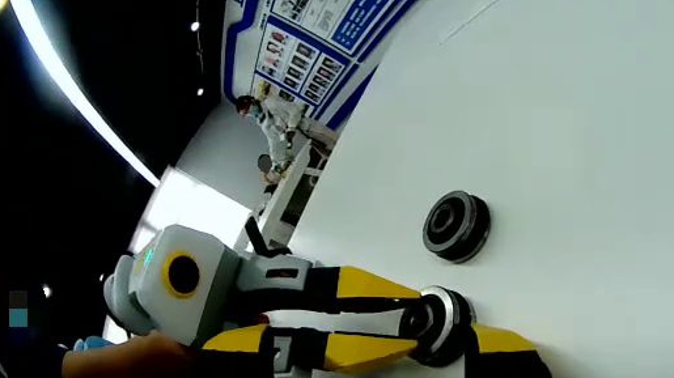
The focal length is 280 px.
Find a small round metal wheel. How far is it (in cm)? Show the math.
Location: (458, 223)
Endpoints: (442, 256), (472, 197)
Size in pixels = sqrt((472 - 442)^2 + (256 - 197)^2) = 66 px
Actual size ≈ 3.8 cm
Distance = focal length * actual size / size in pixels = 280 * 3.8 / 66 = 16.1 cm
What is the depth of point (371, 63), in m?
2.58
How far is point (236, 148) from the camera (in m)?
3.96
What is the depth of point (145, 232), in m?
3.13
